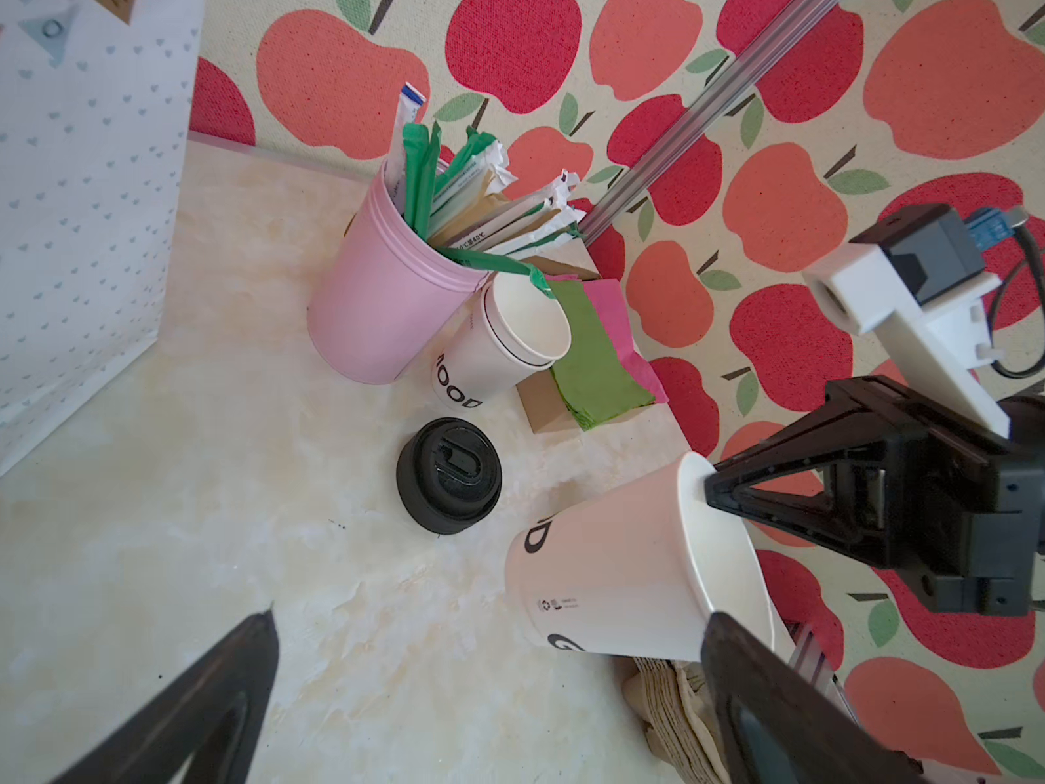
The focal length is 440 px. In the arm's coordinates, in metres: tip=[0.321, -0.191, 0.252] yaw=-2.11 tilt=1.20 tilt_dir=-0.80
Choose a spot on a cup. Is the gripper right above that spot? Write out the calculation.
Cup: pixel (622, 572)
Spot straight below the gripper: (247, 706)
Error right in the image ≈ 0.126 m
Error up in the image ≈ 0.045 m
Image right, in the arm's axes = (cos(yaw), sin(yaw)) = (cos(-2.11), sin(-2.11)) = (-0.513, -0.858)
Image up, in the arm's axes = (-sin(yaw), cos(yaw)) = (0.858, -0.513)
Move = error right × image right + error up × image up = 0.126 × (-0.513, -0.858) + 0.045 × (0.858, -0.513) = (-0.026, -0.131) m
Goal = tip + move = (0.321, -0.191) + (-0.026, -0.131) = (0.295, -0.322) m
Distance to move = √((-0.026)² + (-0.131)²) = 0.134 m
Lined up (within 0.02 m)? 0.134 ≥ 0.02, so no
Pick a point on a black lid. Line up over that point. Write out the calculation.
Black lid: pixel (447, 462)
Spot straight below the gripper: (247, 706)
Error right in the image ≈ 0.099 m
Error up in the image ≈ 0.156 m
Image right, in the arm's axes = (cos(yaw), sin(yaw)) = (cos(-2.11), sin(-2.11)) = (-0.513, -0.858)
Image up, in the arm's axes = (-sin(yaw), cos(yaw)) = (0.858, -0.513)
Move = error right × image right + error up × image up = 0.099 × (-0.513, -0.858) + 0.156 × (0.858, -0.513) = (0.083, -0.165) m
Goal = tip + move = (0.321, -0.191) + (0.083, -0.165) = (0.404, -0.356) m
Distance to move = √(0.083² + (-0.165)²) = 0.185 m
Lined up already (within 0.02 m)? 0.185 ≥ 0.02, so no
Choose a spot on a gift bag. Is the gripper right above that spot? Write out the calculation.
Gift bag: pixel (32, 99)
Spot straight below the gripper: (247, 706)
Error right in the image ≈ -0.138 m
Error up in the image ≈ 0.125 m
Image right, in the arm's axes = (cos(yaw), sin(yaw)) = (cos(-2.11), sin(-2.11)) = (-0.513, -0.858)
Image up, in the arm's axes = (-sin(yaw), cos(yaw)) = (0.858, -0.513)
Move = error right × image right + error up × image up = -0.138 × (-0.513, -0.858) + 0.125 × (0.858, -0.513) = (0.178, 0.054) m
Goal = tip + move = (0.321, -0.191) + (0.178, 0.054) = (0.499, -0.137) m
Distance to move = √(0.178² + 0.054²) = 0.186 m
Lined up (within 0.02 m)? 0.186 ≥ 0.02, so no
